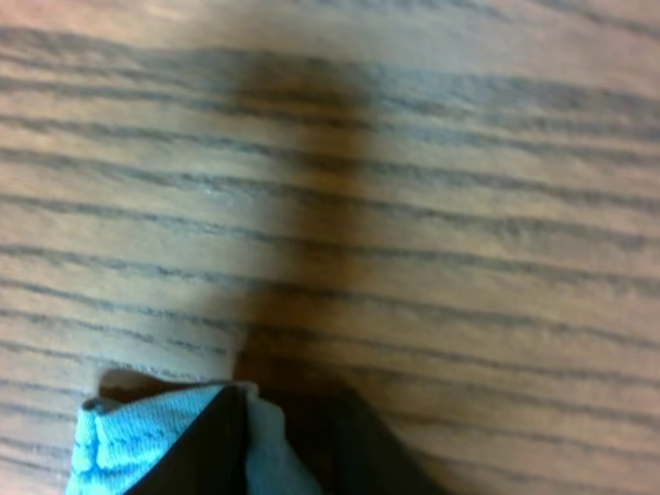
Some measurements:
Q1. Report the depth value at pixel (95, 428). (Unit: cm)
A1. Roughly 9.2 cm.

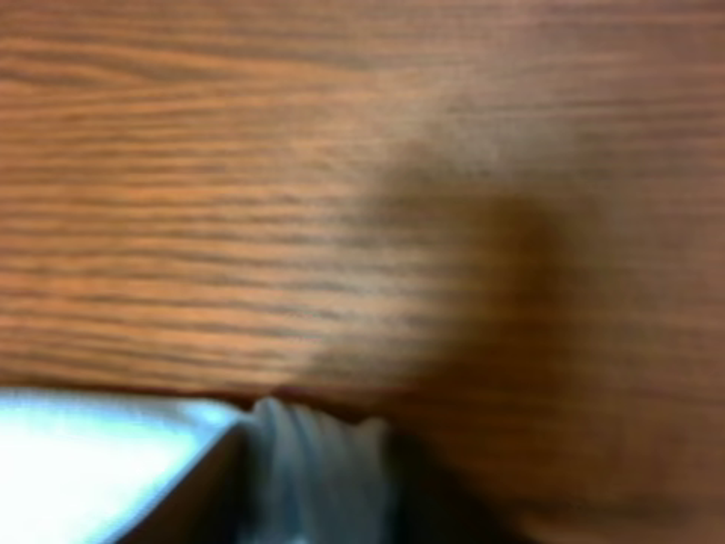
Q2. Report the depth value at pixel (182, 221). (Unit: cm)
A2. Roughly 10.7 cm.

